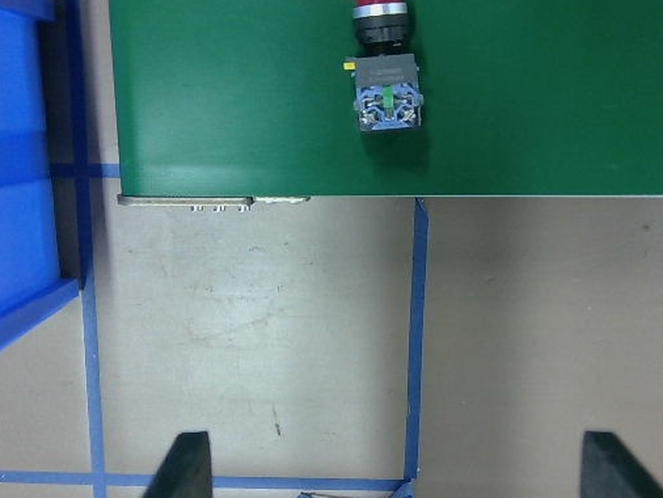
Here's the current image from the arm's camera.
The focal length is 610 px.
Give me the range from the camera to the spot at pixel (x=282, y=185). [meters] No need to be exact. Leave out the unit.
0.36

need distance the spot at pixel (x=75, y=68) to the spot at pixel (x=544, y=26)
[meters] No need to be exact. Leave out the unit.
0.31

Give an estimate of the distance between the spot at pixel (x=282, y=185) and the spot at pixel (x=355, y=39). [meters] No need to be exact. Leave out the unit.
0.09

